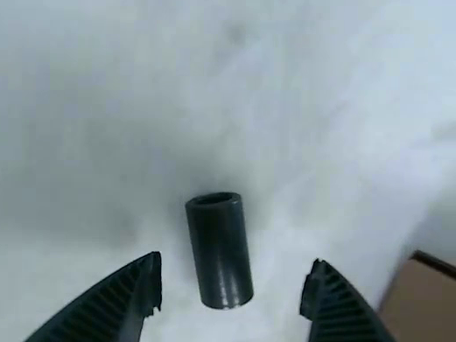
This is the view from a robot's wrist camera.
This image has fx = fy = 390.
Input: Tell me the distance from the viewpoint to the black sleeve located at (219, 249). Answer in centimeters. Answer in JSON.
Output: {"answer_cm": 12.3}
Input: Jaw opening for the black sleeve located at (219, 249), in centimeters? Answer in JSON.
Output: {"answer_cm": 1.8}
